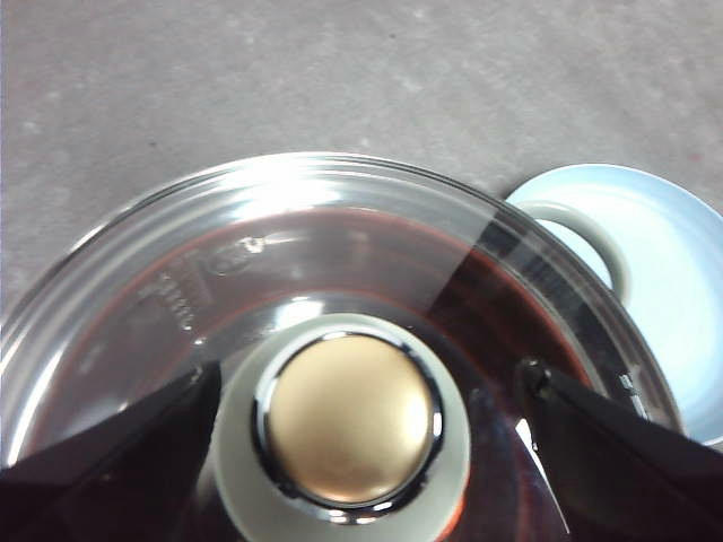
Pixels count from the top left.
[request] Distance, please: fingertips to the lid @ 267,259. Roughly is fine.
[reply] About 116mm
